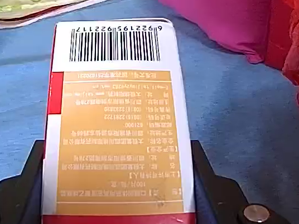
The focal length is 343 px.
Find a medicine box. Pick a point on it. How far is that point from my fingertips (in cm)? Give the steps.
Where the fingertips would meet: pixel (112, 150), depth ≈ 13.1 cm
Medicine box: pixel (118, 125), depth ≈ 10.6 cm
Forward = object depth - fingertip depth = 10.6 - 13.1 = -2.5 cm
Right of the fingertips ≈ 0.2 cm
Down from the fingertips ≈ -1.5 cm
Total distance = sqrt(forward^2 + right^2 + down^2) = sqrt((-2.5)^2 + 0.2^2 + (-1.5)^2) = 2.9 cm
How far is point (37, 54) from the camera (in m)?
0.60
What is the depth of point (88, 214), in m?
0.09
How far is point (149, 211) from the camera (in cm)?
9.1
